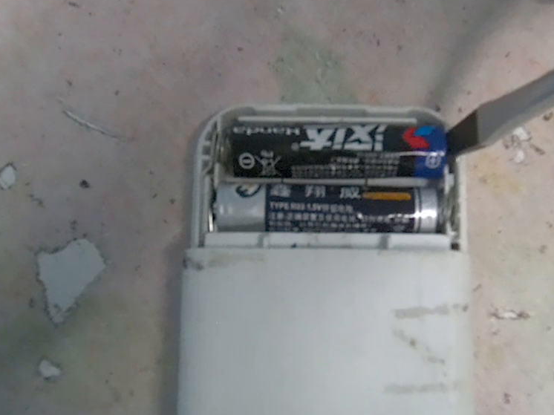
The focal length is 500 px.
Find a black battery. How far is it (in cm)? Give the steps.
Pixel: (327, 151)
Edge pixels: (228, 150), (446, 150)
Apparent size = 446 - 228 = 218 px
Physical size: about 4.2 cm
Depth = focal length * physical size / apparent size = 500 * 4.2 / 218 = 9.6 cm
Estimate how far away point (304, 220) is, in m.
0.09
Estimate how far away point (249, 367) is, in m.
0.09
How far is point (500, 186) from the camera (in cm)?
10.8
